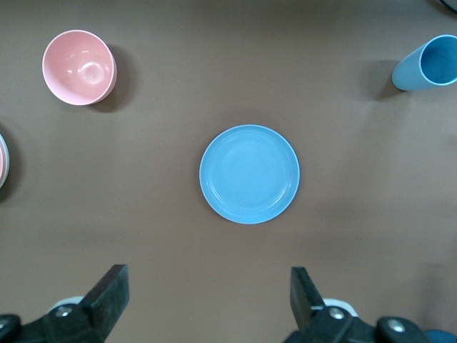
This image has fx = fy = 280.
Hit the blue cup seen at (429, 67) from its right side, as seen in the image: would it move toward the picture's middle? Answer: yes
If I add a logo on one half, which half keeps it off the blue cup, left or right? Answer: left
